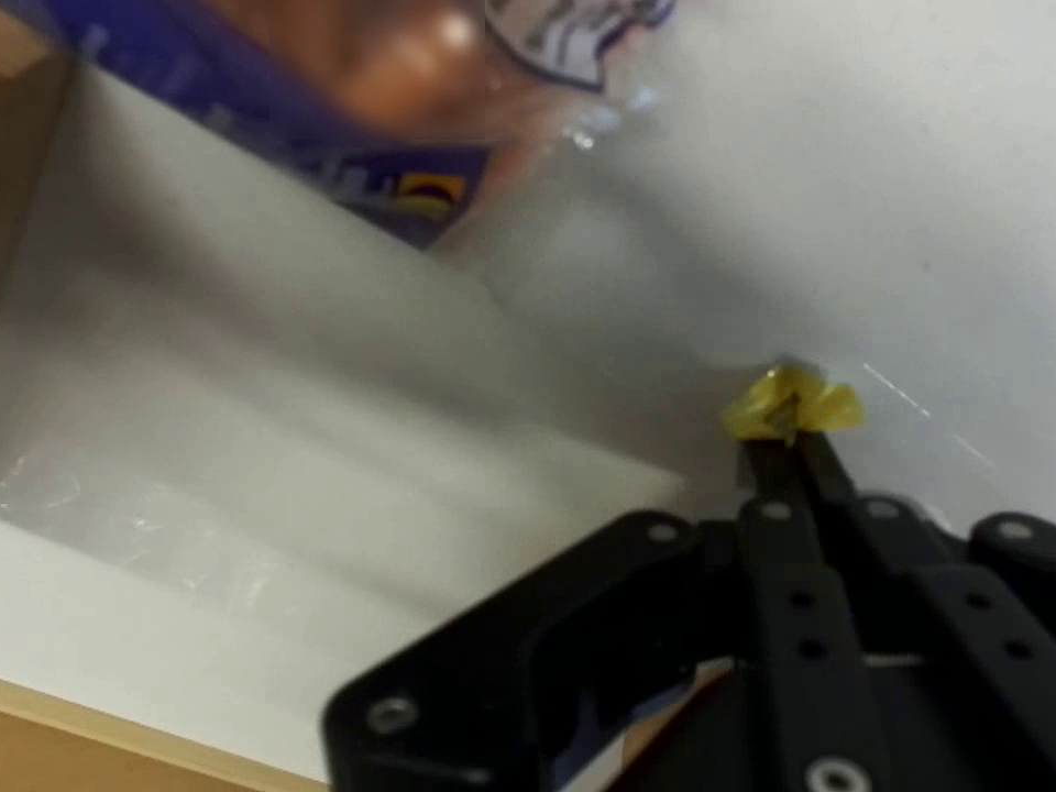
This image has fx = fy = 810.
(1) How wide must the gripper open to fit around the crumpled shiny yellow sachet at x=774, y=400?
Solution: A gripper closing on the crumpled shiny yellow sachet at x=774, y=400 needs an opening of about 1.5 cm.
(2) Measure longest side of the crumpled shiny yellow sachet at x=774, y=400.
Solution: The estimate for the length of the crumpled shiny yellow sachet at x=774, y=400 is 2.6 cm.
